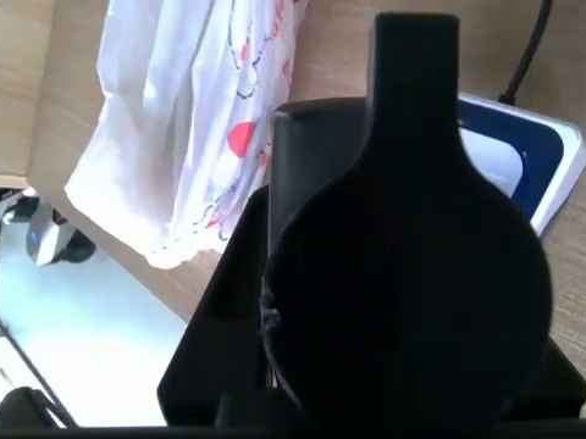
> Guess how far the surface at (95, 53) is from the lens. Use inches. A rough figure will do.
Roughly 20 in from the viewpoint.
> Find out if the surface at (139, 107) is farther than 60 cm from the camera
No.
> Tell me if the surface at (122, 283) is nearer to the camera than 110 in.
Yes.
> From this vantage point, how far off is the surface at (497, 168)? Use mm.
It's about 172 mm away.
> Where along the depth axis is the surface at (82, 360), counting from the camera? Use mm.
Roughly 1910 mm.
